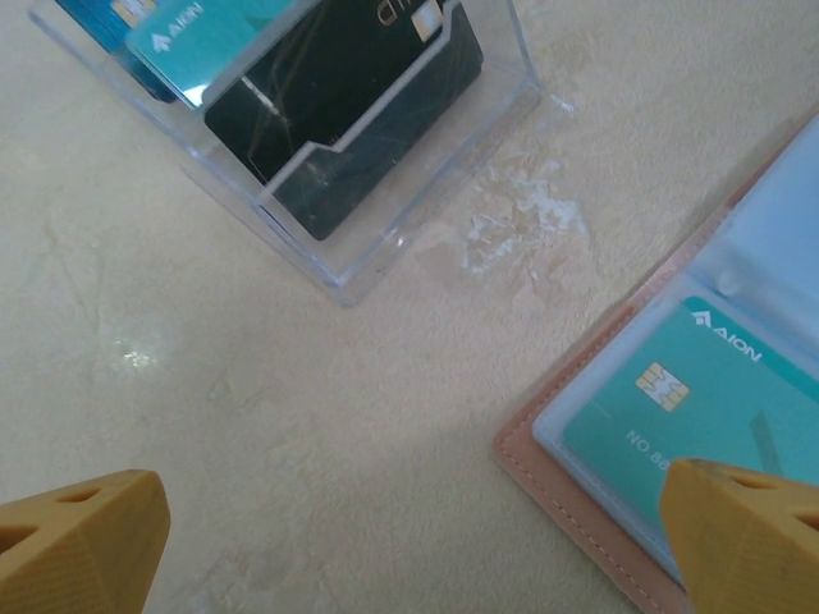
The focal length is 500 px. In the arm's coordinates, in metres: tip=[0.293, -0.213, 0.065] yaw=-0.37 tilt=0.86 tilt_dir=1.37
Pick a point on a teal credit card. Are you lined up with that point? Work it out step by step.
Teal credit card: pixel (704, 390)
Going straight down, the gripper lands at: (442, 493)
Error right in the picture ≈ 0.069 m
Error up in the picture ≈ 0.024 m
Picture right, in the arm's axes = (cos(yaw), sin(yaw)) = (cos(-0.37), sin(-0.37)) = (0.932, -0.362)
Picture up, in the arm's axes = (-sin(yaw), cos(yaw)) = (0.362, 0.932)
Move = error right * picture right + error up * picture up = 0.069 * (0.932, -0.362) + 0.024 * (0.362, 0.932) = (0.073, -0.003) m
Target = tip + move = (0.293, -0.213) + (0.073, -0.003) = (0.366, -0.216) m
Length of the move = sqrt(0.073^2 + (-0.003)^2) = 0.073 m
Lined up (within 0.02 m)? 0.073 >= 0.02, so no
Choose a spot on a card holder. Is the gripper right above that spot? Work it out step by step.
Card holder: pixel (732, 299)
Going straight down, the gripper lands at: (442, 493)
Error right in the picture ≈ 0.084 m
Error up in the picture ≈ 0.050 m
Picture right, in the arm's axes = (cos(yaw), sin(yaw)) = (cos(-0.37), sin(-0.37)) = (0.932, -0.362)
Picture up, in the arm's axes = (-sin(yaw), cos(yaw)) = (0.362, 0.932)
Move = error right * picture right + error up * picture up = 0.084 * (0.932, -0.362) + 0.050 * (0.362, 0.932) = (0.096, 0.016) m
Target = tip + move = (0.293, -0.213) + (0.096, 0.016) = (0.389, -0.197) m
Length of the move = sqrt(0.096^2 + 0.016^2) = 0.097 m
Lined up (within 0.02 m)? 0.097 >= 0.02, so no
